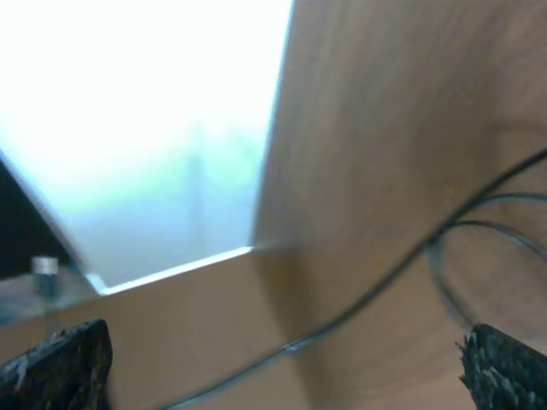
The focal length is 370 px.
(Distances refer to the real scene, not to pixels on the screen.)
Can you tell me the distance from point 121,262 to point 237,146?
38.5 cm

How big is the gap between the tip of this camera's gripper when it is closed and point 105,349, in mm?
47

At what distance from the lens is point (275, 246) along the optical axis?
0.780 metres

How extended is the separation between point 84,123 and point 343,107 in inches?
12.91

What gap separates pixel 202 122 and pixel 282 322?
52.8 cm

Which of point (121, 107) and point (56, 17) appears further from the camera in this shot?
point (121, 107)

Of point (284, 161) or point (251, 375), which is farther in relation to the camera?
point (251, 375)

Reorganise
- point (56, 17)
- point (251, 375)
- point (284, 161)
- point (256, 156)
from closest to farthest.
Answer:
point (56, 17)
point (284, 161)
point (256, 156)
point (251, 375)

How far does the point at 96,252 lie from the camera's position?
2.412 ft

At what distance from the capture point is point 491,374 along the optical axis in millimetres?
80

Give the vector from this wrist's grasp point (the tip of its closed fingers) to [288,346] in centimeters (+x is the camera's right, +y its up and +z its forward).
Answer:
(3.2, -29.5, 76.4)

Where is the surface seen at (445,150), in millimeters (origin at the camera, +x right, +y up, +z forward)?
(132, 42, 277)

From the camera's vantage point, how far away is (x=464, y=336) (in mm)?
303

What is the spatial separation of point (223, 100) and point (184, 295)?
0.546 meters

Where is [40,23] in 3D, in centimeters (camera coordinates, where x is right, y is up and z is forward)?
(-22.8, 17.8, 37.1)

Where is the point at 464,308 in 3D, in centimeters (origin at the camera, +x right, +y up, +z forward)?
(15.8, -8.5, 29.6)

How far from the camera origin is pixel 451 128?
0.870ft

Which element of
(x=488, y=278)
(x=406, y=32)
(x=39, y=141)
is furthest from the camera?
(x=39, y=141)

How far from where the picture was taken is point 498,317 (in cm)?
26.4

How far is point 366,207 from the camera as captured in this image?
403mm

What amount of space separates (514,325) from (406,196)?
0.133m

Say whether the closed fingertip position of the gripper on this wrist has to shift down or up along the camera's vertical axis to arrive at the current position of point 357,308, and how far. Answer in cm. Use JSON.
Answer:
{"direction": "down", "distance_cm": 10.1}

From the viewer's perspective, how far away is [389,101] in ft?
1.069

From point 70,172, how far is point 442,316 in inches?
20.24

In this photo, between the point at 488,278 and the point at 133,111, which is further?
the point at 133,111

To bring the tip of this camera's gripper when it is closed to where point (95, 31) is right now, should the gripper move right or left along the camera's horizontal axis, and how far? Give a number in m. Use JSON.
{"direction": "left", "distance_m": 0.192}

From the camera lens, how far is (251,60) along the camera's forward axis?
0.496 meters
